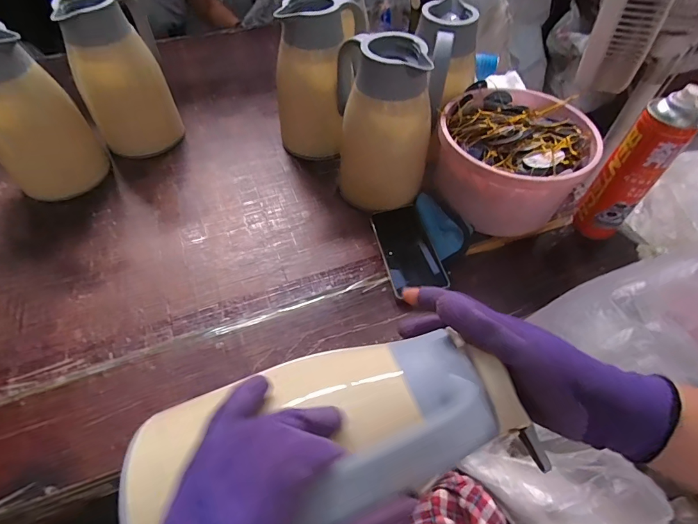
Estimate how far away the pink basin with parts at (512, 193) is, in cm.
61.5
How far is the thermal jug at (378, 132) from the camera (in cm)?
60.4
